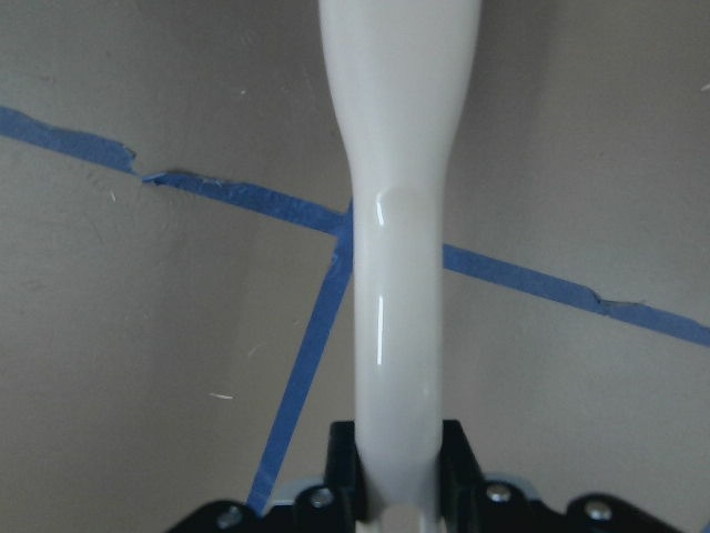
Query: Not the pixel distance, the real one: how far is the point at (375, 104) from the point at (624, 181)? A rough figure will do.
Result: About 5 in
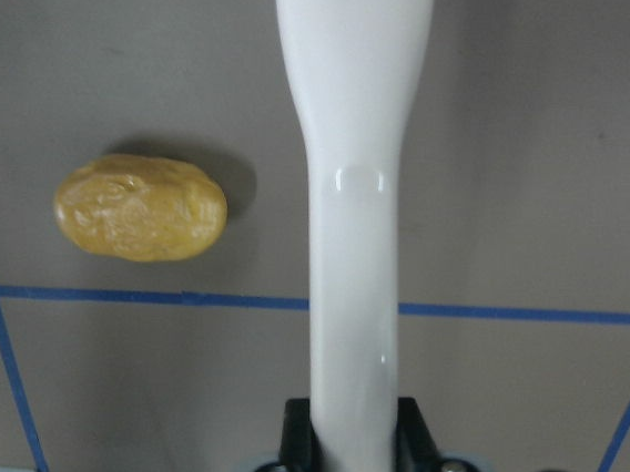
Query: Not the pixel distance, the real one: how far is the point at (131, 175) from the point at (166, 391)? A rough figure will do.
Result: About 8 in
